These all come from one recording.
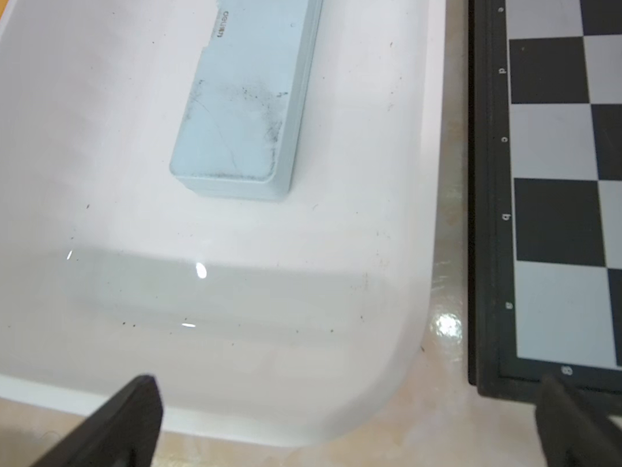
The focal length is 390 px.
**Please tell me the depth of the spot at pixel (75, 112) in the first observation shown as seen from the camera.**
It's 10.7 inches away.

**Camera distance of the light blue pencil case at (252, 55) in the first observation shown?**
Looks like 8.9 inches.

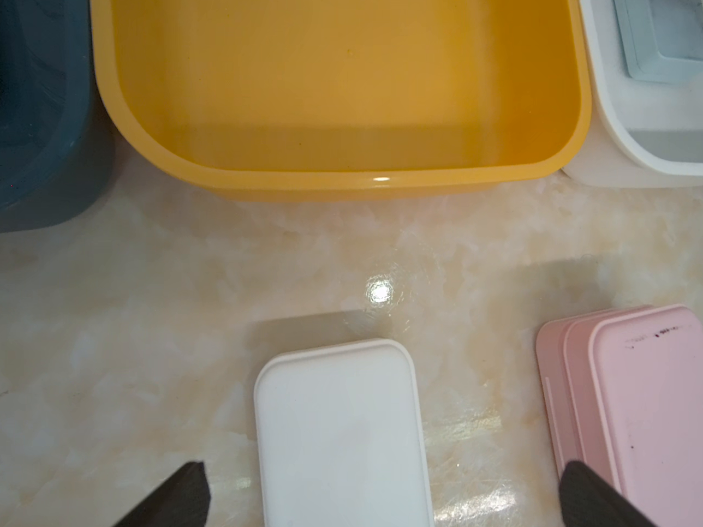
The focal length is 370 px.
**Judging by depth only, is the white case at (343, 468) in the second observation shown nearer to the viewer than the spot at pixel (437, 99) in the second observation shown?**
Yes.

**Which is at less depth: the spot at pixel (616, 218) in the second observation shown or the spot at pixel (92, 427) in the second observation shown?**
That would be the spot at pixel (92, 427) in the second observation shown.

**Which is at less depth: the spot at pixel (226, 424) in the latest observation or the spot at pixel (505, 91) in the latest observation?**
It's the spot at pixel (226, 424) in the latest observation.

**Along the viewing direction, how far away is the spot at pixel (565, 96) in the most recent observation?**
Close to 8.2 inches.

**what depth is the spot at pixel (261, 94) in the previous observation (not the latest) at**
I'd estimate 8.6 inches.

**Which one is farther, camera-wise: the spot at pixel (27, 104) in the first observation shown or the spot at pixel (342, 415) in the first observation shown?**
I'd go with the spot at pixel (27, 104) in the first observation shown.

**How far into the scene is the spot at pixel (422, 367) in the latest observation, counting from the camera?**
Looks like 9.3 inches.

